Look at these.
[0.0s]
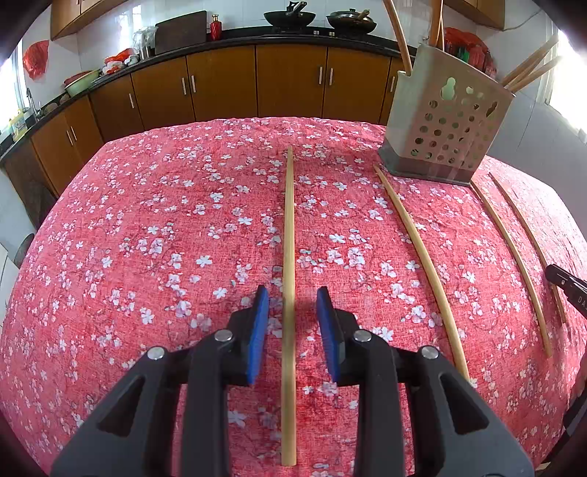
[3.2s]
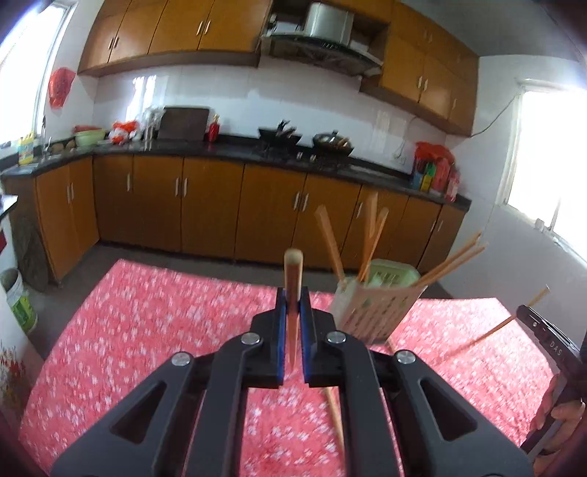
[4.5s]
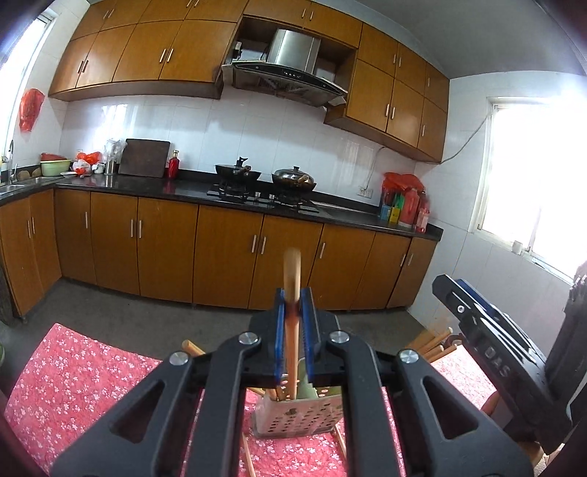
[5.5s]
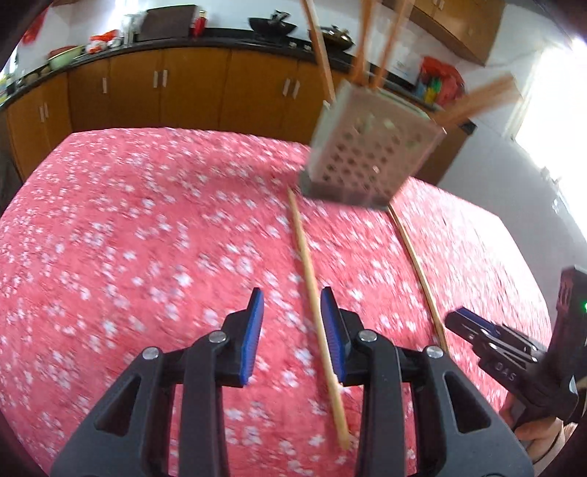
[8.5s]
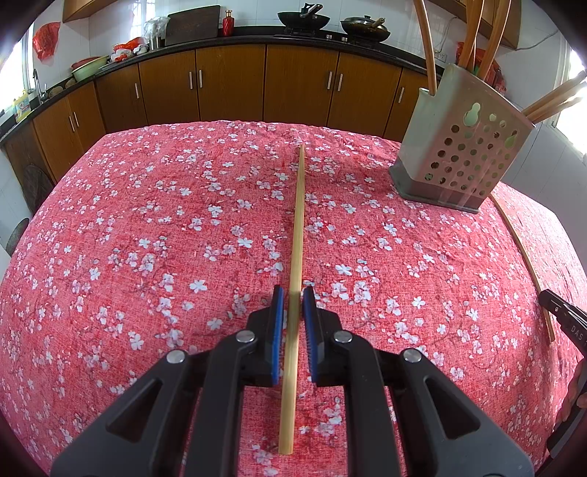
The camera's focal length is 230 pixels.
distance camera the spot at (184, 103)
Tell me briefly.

Roughly 101.5 centimeters from the viewpoint.

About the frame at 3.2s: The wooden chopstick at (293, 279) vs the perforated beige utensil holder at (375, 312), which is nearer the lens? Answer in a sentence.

That would be the wooden chopstick.

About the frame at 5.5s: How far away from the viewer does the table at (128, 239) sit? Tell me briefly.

Maybe 16.2 centimeters.

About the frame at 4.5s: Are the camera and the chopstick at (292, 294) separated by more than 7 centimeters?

yes

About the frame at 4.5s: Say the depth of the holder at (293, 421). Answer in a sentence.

That's 22.3 centimeters.

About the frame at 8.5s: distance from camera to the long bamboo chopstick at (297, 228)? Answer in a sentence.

It's roughly 15.9 centimeters from the lens.

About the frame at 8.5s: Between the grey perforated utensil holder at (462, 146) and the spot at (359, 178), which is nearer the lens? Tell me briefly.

Should be the grey perforated utensil holder at (462, 146).

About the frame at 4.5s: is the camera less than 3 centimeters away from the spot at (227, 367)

no

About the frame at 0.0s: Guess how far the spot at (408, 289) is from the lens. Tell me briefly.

Looks like 13.3 centimeters.

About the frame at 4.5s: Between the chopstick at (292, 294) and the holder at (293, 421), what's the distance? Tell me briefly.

About 23.9 centimeters, straight-line.

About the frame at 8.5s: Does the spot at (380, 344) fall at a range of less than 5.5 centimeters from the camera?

no

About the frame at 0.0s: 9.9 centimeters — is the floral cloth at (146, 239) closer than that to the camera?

no

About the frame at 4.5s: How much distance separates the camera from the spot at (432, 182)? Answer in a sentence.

The spot at (432, 182) sits about 184.2 centimeters away.

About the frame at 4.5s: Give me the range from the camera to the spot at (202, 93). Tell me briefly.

Maybe 130.2 centimeters.

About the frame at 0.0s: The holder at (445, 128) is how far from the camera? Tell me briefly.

16.4 centimeters from the camera.

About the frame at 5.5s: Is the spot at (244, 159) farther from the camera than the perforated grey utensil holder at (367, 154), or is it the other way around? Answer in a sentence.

The spot at (244, 159) is the farther one.

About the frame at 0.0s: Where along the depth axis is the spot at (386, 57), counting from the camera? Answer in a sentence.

I'd estimate 86.8 centimeters.

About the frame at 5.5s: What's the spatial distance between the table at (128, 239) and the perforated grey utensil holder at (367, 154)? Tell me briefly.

Somewhere around 25.1 centimeters.

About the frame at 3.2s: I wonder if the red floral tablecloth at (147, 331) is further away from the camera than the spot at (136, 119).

no

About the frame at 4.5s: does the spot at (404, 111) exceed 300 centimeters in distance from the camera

no

